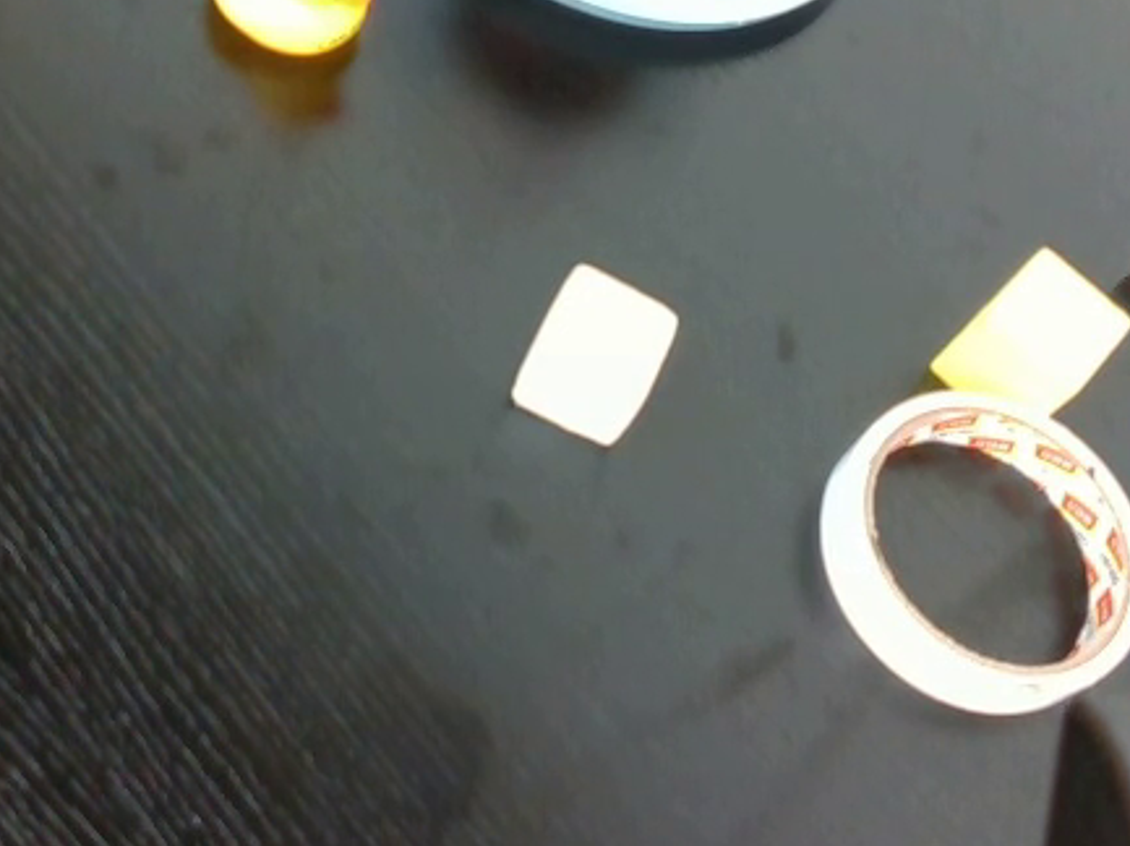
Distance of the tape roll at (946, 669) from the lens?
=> 44.8 cm.
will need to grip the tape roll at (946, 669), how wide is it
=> It measures about 9.6 cm.
